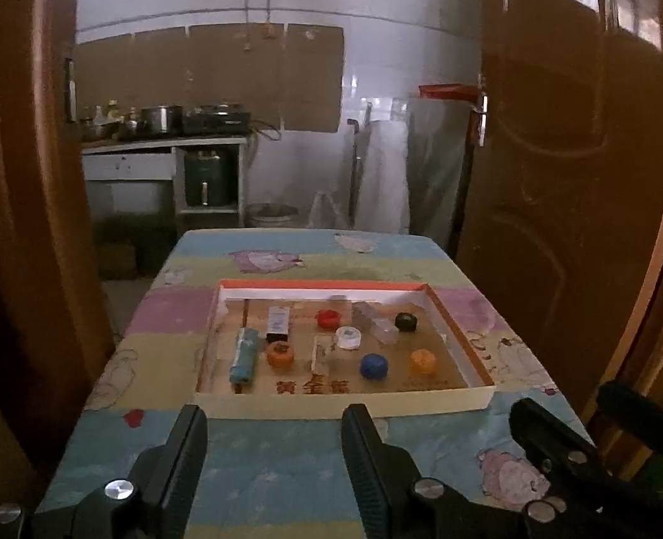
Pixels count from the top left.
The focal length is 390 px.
Say whether the pastel cartoon cloth at (281, 505) is located less than 49 centimetres from the camera that shot this. Answer in JSON. -> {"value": true}
Pixel (293, 245) vs the teal tube at (243, 364): is the first one nearer the camera? Answer in JSON. -> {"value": false}
Guess how far the shallow cardboard tray at (462, 400) is from the lens. Measure in centimetres. Answer in JSON. -> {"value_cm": 36.0}
depth check: pixel (547, 282) vs pixel (18, 55), which is farther
Answer in JSON. -> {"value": "pixel (547, 282)"}
Pixel (220, 97) is how far from the camera (centimetres)? Answer in JSON. -> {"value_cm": 203.3}
Find the distance between pixel (498, 144) and the camera. Measure in centimetres. Answer in JSON. -> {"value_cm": 106.6}
